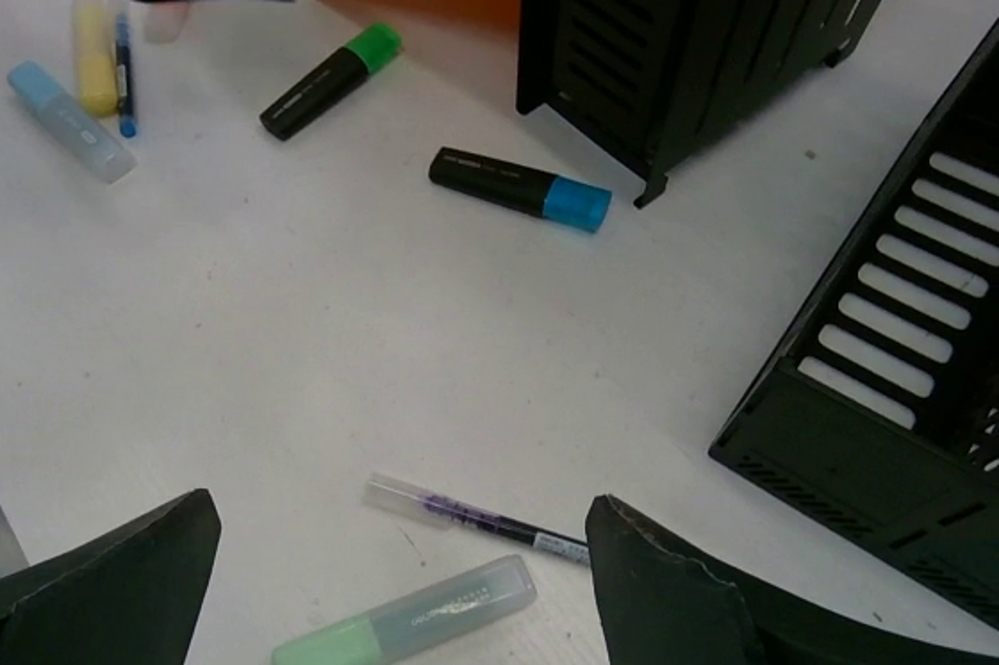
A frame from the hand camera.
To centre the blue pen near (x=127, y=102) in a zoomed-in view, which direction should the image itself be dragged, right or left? right
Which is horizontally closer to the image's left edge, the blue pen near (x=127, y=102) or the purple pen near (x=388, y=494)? the blue pen
